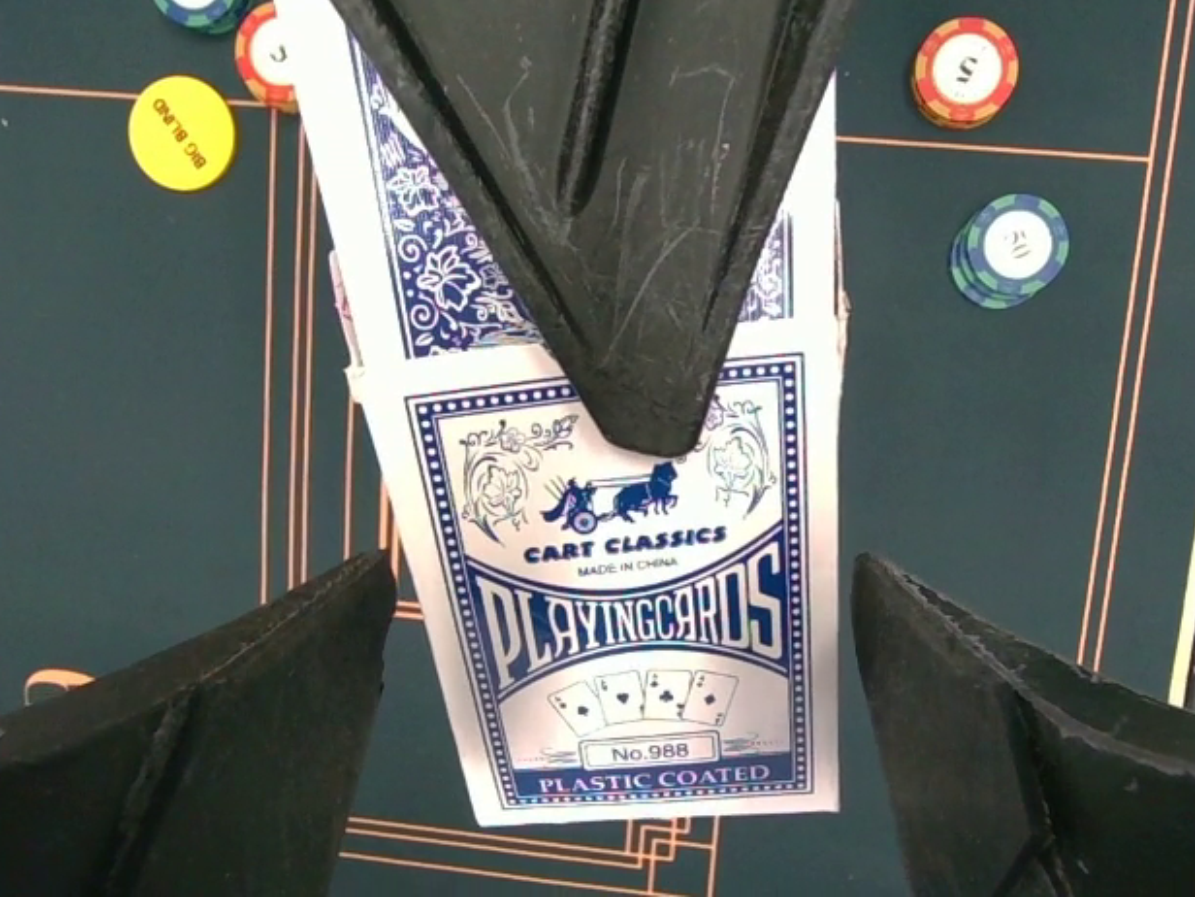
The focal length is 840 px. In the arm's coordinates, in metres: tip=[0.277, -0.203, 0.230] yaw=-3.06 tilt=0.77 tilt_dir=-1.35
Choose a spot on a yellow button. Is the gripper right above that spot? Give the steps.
Yellow button: pixel (183, 129)
Going straight down, the gripper lands at: (621, 575)
Offset right in the picture ≈ -0.229 m
Offset up in the picture ≈ 0.138 m
Picture right, in the arm's axes = (cos(yaw), sin(yaw)) = (cos(-3.06), sin(-3.06)) = (-0.997, -0.082)
Picture up, in the arm's axes = (-sin(yaw), cos(yaw)) = (0.082, -0.997)
Move = offset right × picture right + offset up × picture up = -0.229 × (-0.997, -0.082) + 0.138 × (0.082, -0.997) = (0.240, -0.119) m
Goal = tip + move = (0.277, -0.203) + (0.240, -0.119) = (0.517, -0.322) m
Distance to move = √(0.240² + (-0.119)²) = 0.268 m
Lined up (within 0.02 m)? 0.268 ≥ 0.02, so no
